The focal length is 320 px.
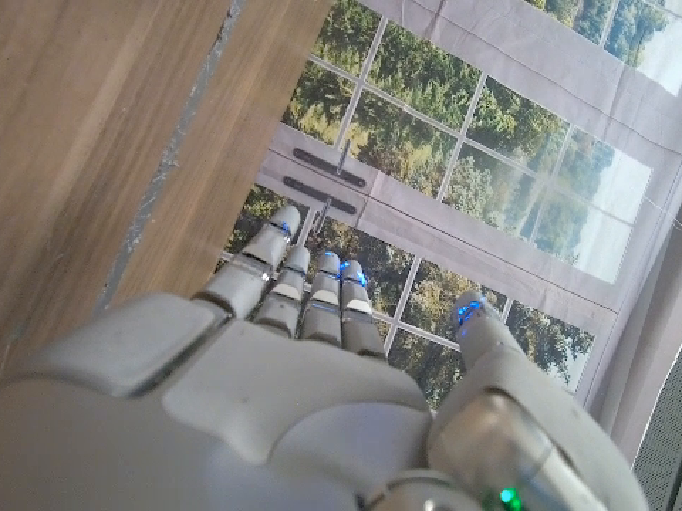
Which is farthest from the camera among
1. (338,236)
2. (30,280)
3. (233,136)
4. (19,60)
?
(338,236)

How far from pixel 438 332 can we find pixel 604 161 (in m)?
0.452

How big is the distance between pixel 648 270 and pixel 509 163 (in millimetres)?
362

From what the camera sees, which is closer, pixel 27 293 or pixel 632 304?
pixel 27 293

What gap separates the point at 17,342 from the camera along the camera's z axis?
19.2 cm

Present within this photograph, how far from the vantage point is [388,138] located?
547mm

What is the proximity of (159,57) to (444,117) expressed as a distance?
47.0 centimetres

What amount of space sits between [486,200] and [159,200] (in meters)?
0.504

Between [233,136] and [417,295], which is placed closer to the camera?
[233,136]

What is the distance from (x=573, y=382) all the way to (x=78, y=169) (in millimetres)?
762

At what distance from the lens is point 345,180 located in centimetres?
53.9

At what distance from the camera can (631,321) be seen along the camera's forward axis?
57.9 centimetres

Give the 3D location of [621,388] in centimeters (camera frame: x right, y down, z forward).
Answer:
(56.3, 24.6, 57.3)

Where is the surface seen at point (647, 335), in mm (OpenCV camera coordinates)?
(616, 149, 572)

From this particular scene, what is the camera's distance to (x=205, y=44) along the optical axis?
0.248 metres

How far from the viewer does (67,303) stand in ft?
0.716

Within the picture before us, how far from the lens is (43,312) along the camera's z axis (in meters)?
0.202

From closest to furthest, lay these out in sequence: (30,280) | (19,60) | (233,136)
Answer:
(19,60)
(30,280)
(233,136)

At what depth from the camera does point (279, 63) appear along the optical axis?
416mm

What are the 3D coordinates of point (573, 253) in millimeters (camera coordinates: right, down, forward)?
(452, -4, 572)

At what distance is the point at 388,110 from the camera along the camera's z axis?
0.548 metres

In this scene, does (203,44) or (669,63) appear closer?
(203,44)

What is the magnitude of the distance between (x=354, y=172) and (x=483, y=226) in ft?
0.826
